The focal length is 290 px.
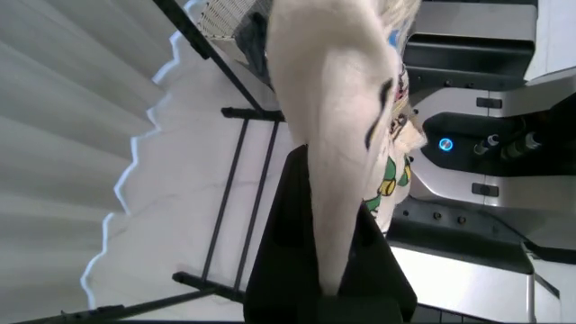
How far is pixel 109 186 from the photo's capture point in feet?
4.275

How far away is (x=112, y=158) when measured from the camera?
4.165 ft

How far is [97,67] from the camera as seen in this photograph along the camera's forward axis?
113.8cm

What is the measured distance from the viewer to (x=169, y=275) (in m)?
1.164

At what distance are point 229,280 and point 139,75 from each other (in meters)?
0.958

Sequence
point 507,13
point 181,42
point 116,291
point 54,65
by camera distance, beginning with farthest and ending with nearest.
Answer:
point 181,42
point 116,291
point 54,65
point 507,13

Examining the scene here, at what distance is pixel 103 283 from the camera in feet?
4.046

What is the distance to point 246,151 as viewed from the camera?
48.28 inches

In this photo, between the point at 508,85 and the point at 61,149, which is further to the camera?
the point at 61,149

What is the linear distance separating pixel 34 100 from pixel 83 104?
0.155 meters

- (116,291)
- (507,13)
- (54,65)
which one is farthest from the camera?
(116,291)

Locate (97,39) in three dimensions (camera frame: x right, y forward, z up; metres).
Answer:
(-0.721, 1.100, 0.477)

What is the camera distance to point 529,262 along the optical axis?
29.1 centimetres

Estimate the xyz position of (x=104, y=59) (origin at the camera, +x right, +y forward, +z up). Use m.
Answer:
(-0.721, 1.145, 0.414)

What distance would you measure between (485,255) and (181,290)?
111.2 cm

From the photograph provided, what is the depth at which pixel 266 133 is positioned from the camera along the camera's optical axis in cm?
122.5

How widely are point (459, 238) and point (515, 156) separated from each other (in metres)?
0.108

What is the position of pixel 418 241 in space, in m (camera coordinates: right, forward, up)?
(0.140, 0.308, -0.083)

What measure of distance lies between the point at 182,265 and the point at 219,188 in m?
0.339

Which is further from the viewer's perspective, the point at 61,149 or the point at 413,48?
the point at 61,149

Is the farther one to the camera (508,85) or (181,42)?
(181,42)

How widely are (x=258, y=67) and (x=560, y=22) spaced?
3.289ft

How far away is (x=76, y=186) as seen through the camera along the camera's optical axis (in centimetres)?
115.4
